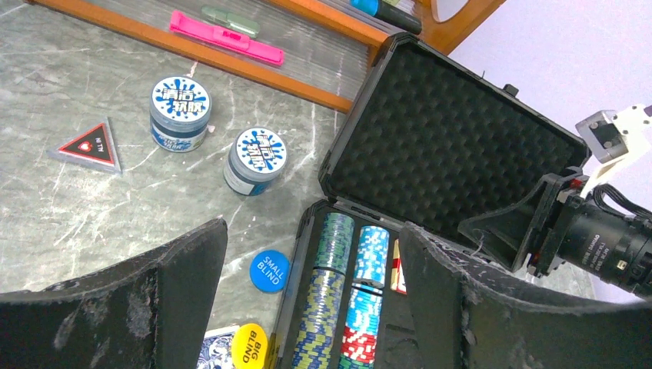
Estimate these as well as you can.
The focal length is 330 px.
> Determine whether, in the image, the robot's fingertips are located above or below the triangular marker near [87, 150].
below
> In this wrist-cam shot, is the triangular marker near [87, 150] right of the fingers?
no
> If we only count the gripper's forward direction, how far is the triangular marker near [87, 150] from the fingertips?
176 millimetres
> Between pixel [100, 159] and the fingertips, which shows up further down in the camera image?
the fingertips
